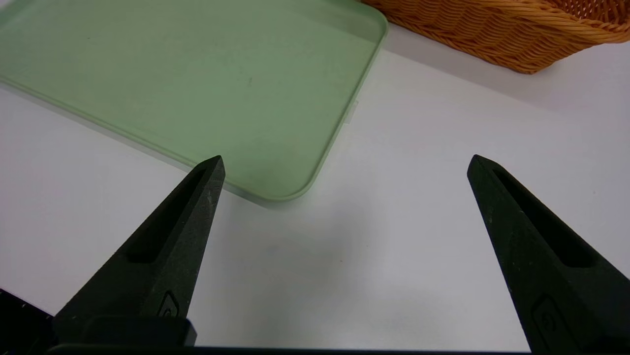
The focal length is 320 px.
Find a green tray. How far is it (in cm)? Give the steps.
Pixel: (196, 74)
Endpoints: (44, 100), (355, 100)
Size in the image = 355 - 44 = 311 px
Real size ~ 30.0 cm
Distance from the camera = focal length * real size / size in the image = 320 * 30.0 / 311 = 30.9 cm
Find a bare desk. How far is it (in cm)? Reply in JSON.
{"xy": [393, 237], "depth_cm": 27.2}
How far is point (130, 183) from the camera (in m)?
0.277
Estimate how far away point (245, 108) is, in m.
0.315
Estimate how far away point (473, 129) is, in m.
0.324
